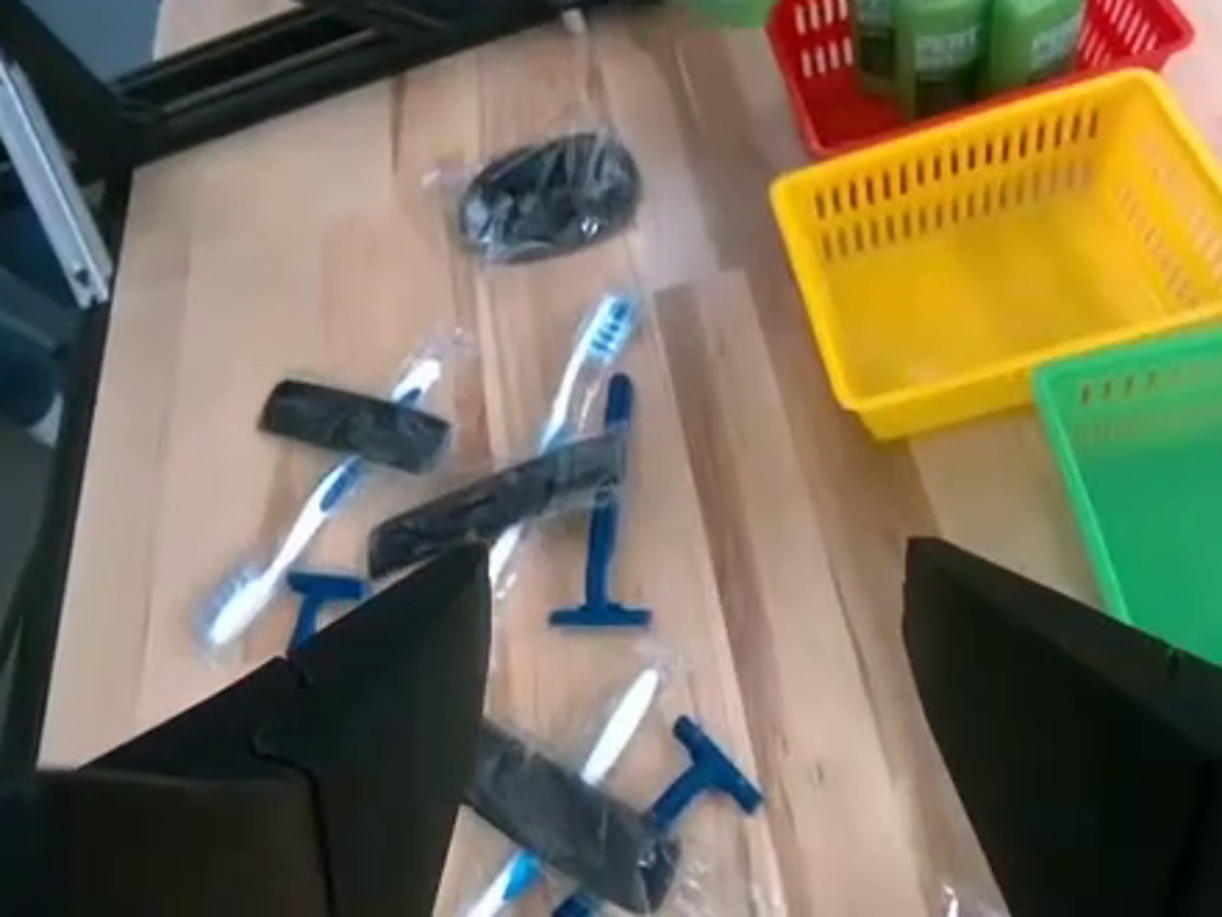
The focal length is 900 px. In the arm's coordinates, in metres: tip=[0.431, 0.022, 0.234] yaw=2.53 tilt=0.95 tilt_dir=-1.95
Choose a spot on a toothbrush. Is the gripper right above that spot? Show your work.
Toothbrush: pixel (526, 860)
Going straight down, the gripper lands at: (872, 831)
Offset right in the picture ~ -0.121 m
Offset up in the picture ~ -0.007 m
Picture right, in the arm's axes = (cos(yaw), sin(yaw)) = (cos(2.53), sin(2.53)) = (-0.819, 0.574)
Picture up, in the arm's axes = (-sin(yaw), cos(yaw)) = (-0.574, -0.819)
Move = offset right * picture right + offset up * picture up = -0.121 * (-0.819, 0.574) + (-0.007) * (-0.574, -0.819) = (0.103, -0.064) m
New position = tip + move = (0.431, 0.022) + (0.103, -0.064) = (0.534, -0.042) m
Length of the move = sqrt(0.103**2 + (-0.064)**2) = 0.121 m
Lined up (within 0.02 m)? 0.121 >= 0.02, so no
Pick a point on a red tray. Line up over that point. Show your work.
Red tray: pixel (1137, 26)
Going straight down, the gripper lands at: (872, 831)
Offset right in the picture ~ 0.152 m
Offset up in the picture ~ 0.292 m
Picture right, in the arm's axes = (cos(yaw), sin(yaw)) = (cos(2.53), sin(2.53)) = (-0.819, 0.574)
Picture up, in the arm's axes = (-sin(yaw), cos(yaw)) = (-0.574, -0.819)
Move = offset right * picture right + offset up * picture up = 0.152 * (-0.819, 0.574) + 0.292 * (-0.574, -0.819) = (-0.292, -0.152) m
New position = tip + move = (0.431, 0.022) + (-0.292, -0.152) = (0.139, -0.130) m
Length of the move = sqrt((-0.292)**2 + (-0.152)**2) = 0.329 m
Already lined up (within 0.02 m)? 0.329 >= 0.02, so no
